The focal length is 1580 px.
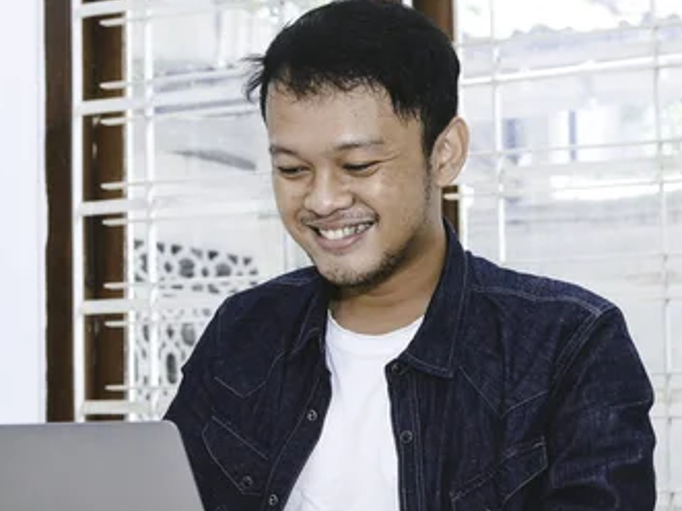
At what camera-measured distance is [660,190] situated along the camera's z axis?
2687 mm

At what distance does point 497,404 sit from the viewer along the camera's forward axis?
1.69m

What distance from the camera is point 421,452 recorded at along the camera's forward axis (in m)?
1.69

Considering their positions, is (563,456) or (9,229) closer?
(563,456)

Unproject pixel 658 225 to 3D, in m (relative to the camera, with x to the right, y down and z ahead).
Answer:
(0.55, -0.05, 2.75)

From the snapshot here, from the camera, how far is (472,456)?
1.68 meters

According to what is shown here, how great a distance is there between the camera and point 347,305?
1862 millimetres

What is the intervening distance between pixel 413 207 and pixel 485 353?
0.18m

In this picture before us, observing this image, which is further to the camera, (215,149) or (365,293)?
(215,149)

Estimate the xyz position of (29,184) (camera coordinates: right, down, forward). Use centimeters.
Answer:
(-63, -14, 315)

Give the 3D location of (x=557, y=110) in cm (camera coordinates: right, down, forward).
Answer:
(39, -26, 286)

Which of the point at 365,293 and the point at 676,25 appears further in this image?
the point at 676,25

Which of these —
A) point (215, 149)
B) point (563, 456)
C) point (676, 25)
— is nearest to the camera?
point (563, 456)

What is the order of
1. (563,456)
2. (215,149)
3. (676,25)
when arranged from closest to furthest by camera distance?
(563,456)
(676,25)
(215,149)

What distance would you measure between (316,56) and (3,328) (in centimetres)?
161

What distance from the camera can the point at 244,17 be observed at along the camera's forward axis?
3.15m

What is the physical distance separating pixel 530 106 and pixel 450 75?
111cm

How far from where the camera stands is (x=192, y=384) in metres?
1.92

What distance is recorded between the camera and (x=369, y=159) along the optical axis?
1.71 meters

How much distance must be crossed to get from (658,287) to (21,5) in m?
1.41

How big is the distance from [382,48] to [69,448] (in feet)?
2.50

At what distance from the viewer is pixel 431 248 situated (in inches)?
71.6

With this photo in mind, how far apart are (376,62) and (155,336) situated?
1513 millimetres
